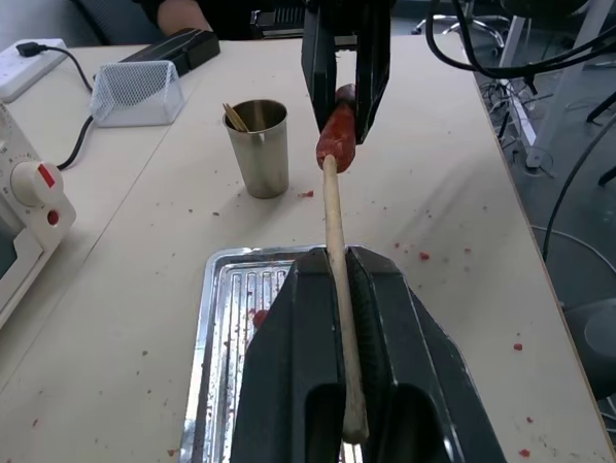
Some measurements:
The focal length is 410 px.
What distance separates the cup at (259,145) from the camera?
I'd say 36.4 centimetres.
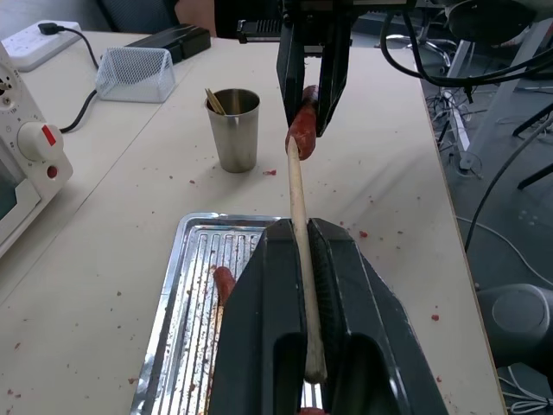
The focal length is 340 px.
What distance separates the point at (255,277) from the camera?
I'd say 7.0 centimetres.
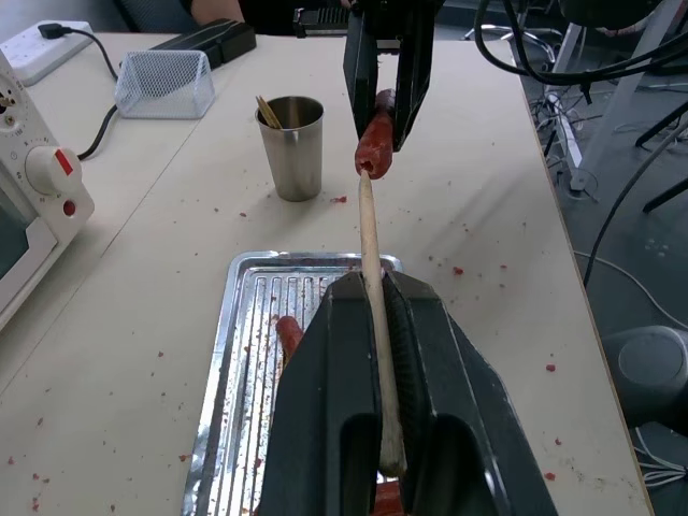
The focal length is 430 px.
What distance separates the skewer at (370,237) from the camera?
I'd say 11.1 centimetres.
